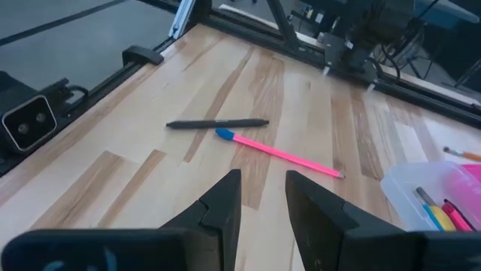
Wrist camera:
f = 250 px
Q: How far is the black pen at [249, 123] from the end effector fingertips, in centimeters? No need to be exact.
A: roughly 24 cm
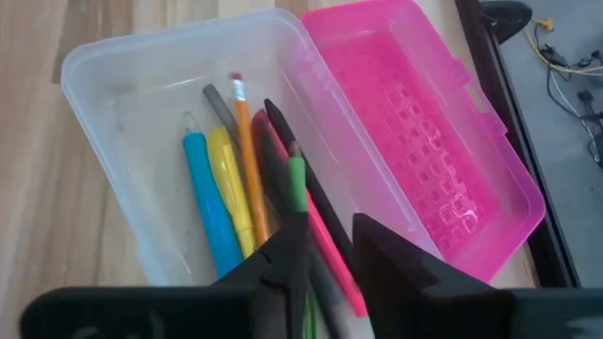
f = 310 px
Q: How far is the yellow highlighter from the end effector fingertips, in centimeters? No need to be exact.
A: roughly 9 cm
